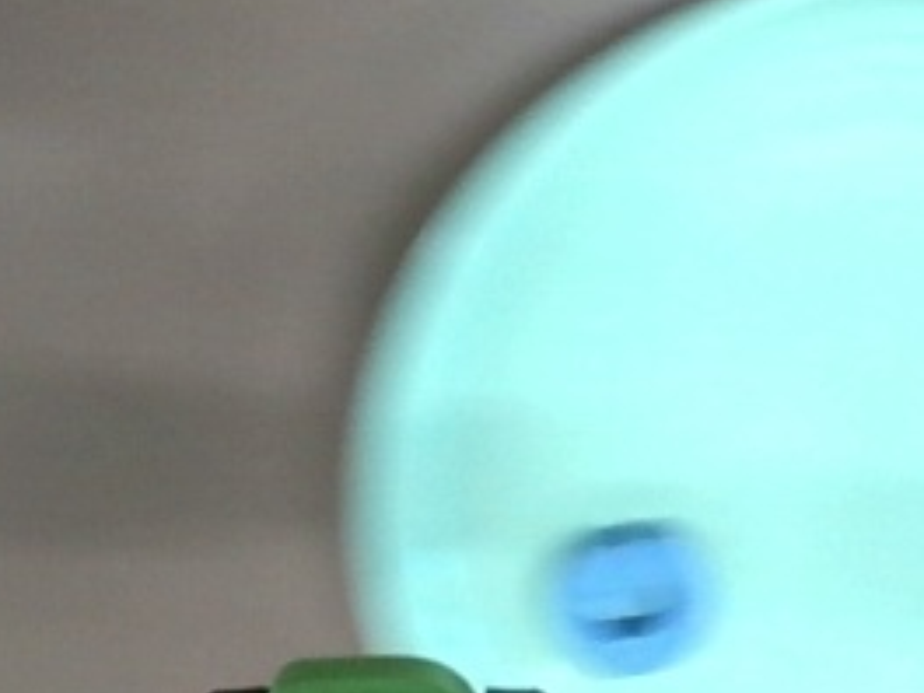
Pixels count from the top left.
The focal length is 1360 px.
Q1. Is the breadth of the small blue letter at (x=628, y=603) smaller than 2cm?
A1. no

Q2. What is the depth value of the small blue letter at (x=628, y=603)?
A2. 27.2cm

